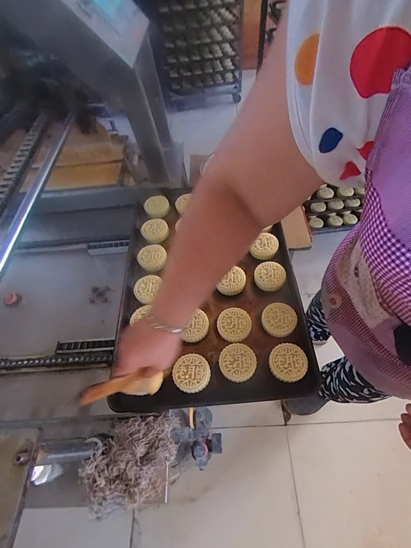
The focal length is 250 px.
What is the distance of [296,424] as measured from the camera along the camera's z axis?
1003mm

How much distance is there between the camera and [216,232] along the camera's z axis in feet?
1.085

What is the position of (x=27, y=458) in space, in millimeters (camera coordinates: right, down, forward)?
(-197, 207, 285)

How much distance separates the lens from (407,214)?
20.0 centimetres

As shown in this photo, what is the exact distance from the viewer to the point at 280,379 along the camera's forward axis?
46.4cm

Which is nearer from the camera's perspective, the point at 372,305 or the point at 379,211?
the point at 379,211

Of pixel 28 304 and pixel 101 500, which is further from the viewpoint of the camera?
pixel 28 304

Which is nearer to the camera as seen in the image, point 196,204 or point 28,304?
point 196,204

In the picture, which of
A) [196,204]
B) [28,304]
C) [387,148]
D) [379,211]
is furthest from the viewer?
[28,304]

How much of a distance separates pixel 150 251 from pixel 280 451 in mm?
933

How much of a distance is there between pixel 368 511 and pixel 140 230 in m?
1.240

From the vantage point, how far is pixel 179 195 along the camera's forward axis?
78.2 cm

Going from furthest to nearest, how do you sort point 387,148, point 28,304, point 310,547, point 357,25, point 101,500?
point 310,547 > point 28,304 > point 101,500 > point 387,148 > point 357,25

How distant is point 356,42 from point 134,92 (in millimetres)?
926

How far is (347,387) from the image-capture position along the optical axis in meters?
0.723

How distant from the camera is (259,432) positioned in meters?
1.006

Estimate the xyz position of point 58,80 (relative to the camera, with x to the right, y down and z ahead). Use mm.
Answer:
(-429, -566, 804)

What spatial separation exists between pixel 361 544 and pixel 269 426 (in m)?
0.448

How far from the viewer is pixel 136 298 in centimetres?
60.0

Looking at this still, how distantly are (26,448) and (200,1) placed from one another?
2937 millimetres

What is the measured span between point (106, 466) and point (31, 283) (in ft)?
1.757

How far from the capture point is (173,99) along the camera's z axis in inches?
98.09

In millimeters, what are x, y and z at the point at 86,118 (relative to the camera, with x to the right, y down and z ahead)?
(-346, -454, 791)
